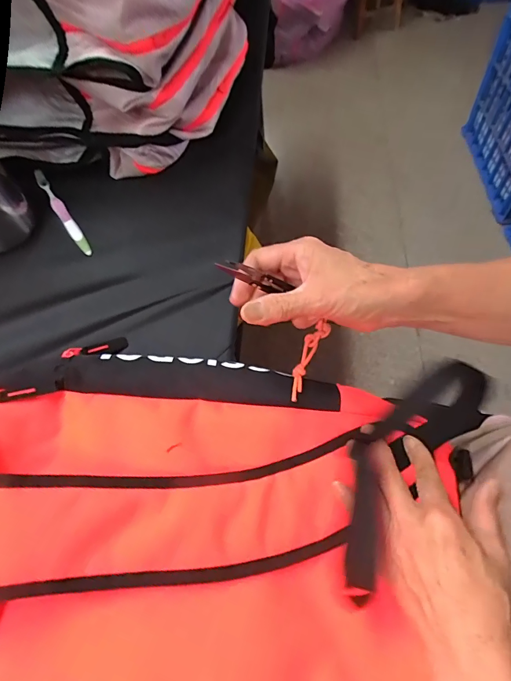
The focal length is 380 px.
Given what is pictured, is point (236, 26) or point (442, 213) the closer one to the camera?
point (236, 26)

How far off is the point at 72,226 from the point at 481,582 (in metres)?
0.55

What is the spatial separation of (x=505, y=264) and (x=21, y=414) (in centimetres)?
42.5

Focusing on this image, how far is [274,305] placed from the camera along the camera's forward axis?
0.29 m

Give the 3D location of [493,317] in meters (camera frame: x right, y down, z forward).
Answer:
(0.190, -0.018, 0.304)

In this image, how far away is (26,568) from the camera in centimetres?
26.5

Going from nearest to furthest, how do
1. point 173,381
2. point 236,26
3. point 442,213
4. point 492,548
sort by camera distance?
point 492,548, point 173,381, point 236,26, point 442,213

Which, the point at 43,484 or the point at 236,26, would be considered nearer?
the point at 43,484

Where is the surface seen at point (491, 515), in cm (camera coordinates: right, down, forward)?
(18.2, 13.4, 29.4)

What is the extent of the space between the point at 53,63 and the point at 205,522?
1.539 ft

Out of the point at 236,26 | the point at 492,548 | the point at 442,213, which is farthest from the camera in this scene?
the point at 442,213

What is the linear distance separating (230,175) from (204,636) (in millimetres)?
526

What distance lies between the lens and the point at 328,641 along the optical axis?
0.926 ft

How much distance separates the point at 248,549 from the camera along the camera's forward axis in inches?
11.92

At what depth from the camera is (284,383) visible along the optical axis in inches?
15.05

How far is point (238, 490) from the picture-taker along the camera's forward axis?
1.059 feet

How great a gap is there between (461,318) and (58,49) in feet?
1.57

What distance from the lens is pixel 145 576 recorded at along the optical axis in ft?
0.94

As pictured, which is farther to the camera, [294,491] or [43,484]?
[294,491]

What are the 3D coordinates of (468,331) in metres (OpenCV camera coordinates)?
(0.182, -0.008, 0.325)

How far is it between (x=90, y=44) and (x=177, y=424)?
1.308 ft

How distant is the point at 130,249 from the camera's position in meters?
0.48

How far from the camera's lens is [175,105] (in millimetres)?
450
